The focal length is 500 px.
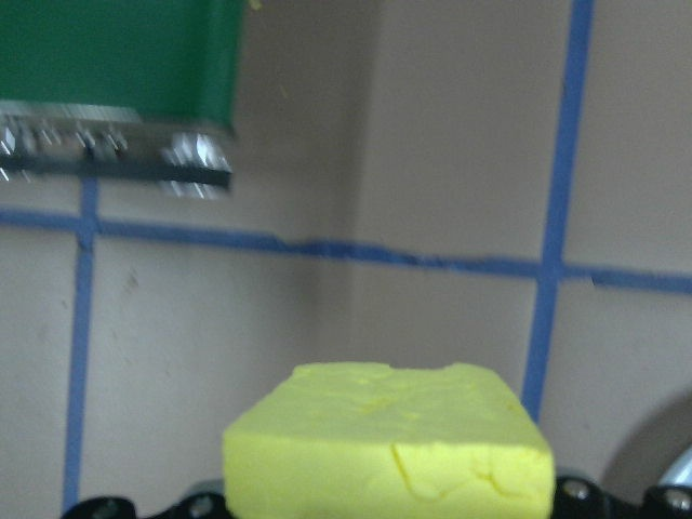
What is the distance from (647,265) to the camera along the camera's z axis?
237 mm

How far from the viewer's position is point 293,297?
26.0 centimetres

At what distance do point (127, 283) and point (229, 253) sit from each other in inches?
2.39

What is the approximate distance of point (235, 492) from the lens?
101mm

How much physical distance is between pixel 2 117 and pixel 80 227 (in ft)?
0.284

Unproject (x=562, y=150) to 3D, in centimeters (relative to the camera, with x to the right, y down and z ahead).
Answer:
(10.2, -5.2, 24.1)

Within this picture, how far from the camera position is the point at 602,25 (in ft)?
0.767

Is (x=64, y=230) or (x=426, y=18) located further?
(x=64, y=230)

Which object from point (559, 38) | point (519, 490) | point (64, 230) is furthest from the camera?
point (64, 230)

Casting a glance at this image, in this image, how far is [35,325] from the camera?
28.0 centimetres

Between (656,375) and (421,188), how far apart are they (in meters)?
0.145

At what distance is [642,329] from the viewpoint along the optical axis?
239mm

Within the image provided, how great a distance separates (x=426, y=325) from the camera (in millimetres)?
252

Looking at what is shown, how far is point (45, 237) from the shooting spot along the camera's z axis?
276 mm

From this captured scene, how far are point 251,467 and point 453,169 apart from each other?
0.599 ft

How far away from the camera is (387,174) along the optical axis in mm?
249

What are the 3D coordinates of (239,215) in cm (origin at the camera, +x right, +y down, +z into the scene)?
(-5.8, -2.2, 26.0)

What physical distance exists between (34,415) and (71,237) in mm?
106

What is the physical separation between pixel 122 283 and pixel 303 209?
0.108 metres

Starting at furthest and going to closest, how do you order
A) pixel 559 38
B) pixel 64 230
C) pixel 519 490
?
pixel 64 230 > pixel 559 38 > pixel 519 490

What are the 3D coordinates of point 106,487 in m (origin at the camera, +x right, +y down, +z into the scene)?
(-0.138, 0.129, 0.282)

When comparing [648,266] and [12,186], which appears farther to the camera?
[12,186]
